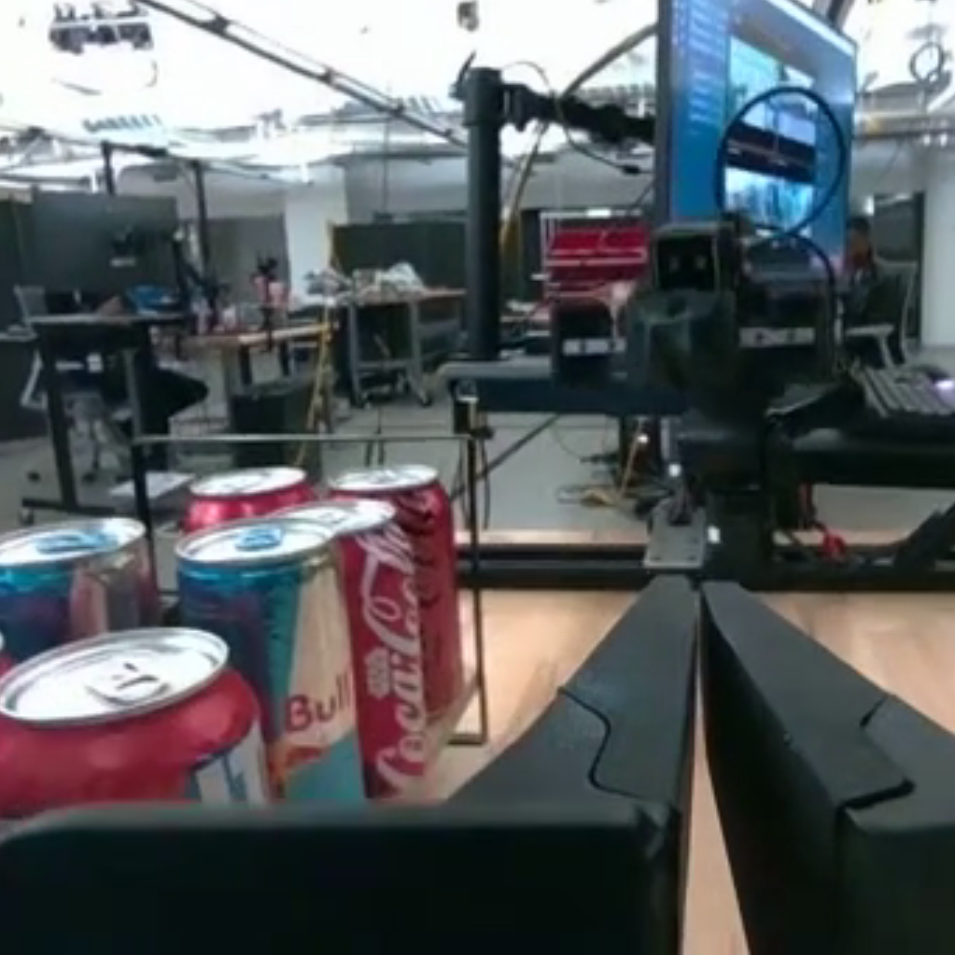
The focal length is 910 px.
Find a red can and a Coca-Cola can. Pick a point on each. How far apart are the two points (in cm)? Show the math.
Red can: pixel (242, 494), depth: about 42.7 cm
Coca-Cola can: pixel (121, 715), depth: about 21.1 cm
Offset in the image plane: about 7.4 cm
Depth offset = 42.7 - 21.1 = 21.6 cm
Total distance = sqrt(offset in the image plane^2 + depth offset^2) = sqrt(7.4^2 + 21.6^2) = 22.8 cm
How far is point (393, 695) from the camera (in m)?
0.383
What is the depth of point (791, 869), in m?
0.070
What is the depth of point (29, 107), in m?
4.871
